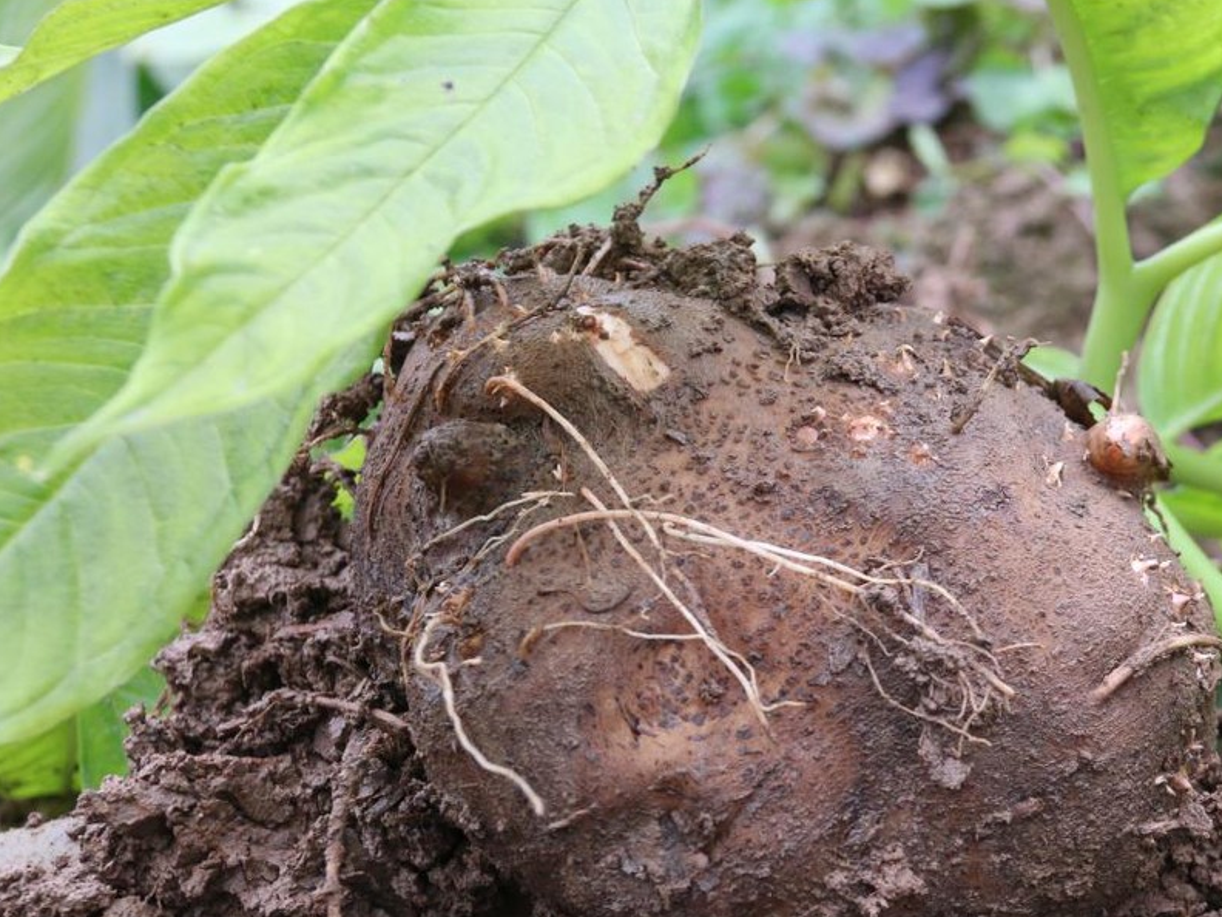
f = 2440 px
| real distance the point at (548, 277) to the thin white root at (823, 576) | 65 mm |
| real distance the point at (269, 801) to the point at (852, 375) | 109 mm |
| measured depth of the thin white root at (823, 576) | 342 mm |
